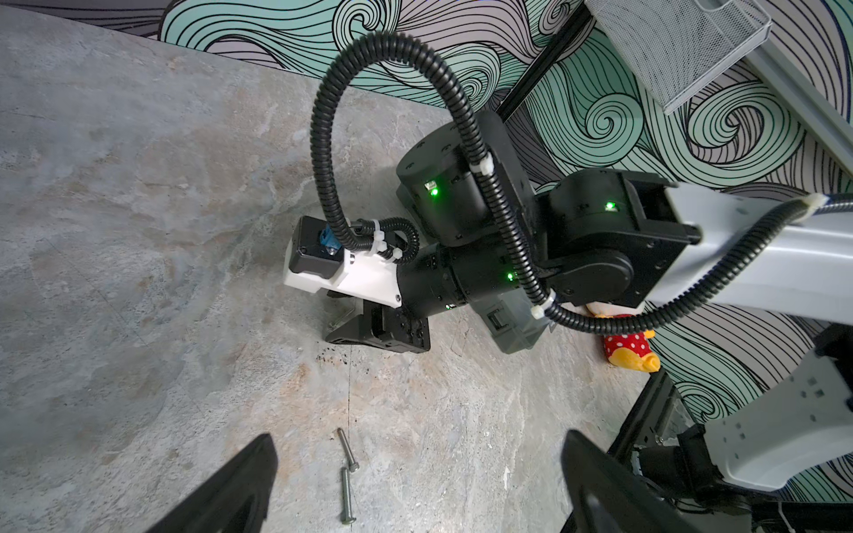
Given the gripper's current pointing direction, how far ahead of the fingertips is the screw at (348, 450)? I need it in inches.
4.5 inches
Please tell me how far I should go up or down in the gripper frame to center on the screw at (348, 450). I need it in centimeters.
Down: 17.4 centimeters
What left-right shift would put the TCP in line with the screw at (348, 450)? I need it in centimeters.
Left: 6.7 centimeters
